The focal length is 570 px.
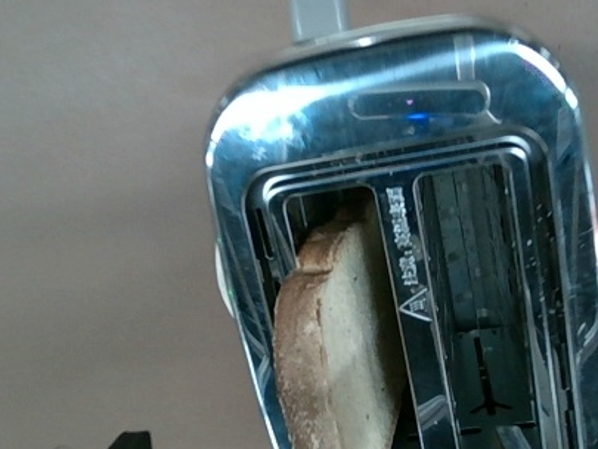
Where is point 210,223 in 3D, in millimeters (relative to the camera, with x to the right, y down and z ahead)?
(-65, -1, 435)

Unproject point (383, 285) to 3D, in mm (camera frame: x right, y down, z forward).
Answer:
(37, 27, 247)

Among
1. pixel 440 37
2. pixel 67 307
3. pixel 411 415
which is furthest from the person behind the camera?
pixel 67 307

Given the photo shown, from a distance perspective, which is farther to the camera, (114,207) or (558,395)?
(114,207)

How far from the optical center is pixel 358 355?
22.2 centimetres

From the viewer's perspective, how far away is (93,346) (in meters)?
0.483

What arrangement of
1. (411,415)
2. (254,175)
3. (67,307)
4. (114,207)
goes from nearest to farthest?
(254,175) → (411,415) → (114,207) → (67,307)

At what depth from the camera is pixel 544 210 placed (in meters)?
0.207

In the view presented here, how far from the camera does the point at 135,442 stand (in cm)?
14.6

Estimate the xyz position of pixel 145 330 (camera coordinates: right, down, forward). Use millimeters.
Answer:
(-121, 84, 469)

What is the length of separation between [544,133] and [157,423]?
16.05 inches

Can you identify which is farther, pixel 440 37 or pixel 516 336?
pixel 516 336

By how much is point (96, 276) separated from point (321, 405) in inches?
12.41

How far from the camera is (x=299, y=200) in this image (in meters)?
0.232

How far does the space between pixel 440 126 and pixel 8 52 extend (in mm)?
356

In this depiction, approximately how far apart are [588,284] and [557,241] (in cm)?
2.2

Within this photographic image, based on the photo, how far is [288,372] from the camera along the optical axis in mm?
201

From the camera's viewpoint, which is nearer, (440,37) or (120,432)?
(440,37)

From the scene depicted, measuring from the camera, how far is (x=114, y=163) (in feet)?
1.435

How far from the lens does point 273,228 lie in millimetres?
231

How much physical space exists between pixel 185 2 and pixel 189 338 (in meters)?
0.250

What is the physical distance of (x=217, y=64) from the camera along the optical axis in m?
0.404

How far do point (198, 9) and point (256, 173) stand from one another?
219 millimetres
